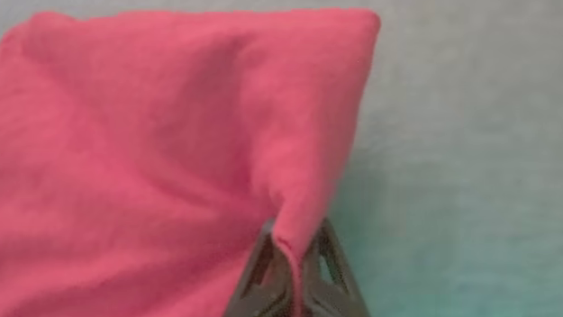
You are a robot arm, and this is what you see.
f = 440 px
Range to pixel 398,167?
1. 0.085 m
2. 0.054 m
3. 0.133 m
3
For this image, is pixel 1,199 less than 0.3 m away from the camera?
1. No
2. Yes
2
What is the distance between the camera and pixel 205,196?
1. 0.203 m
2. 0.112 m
2
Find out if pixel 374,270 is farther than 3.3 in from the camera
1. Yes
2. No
1
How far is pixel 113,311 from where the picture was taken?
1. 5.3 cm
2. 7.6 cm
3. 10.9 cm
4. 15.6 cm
3
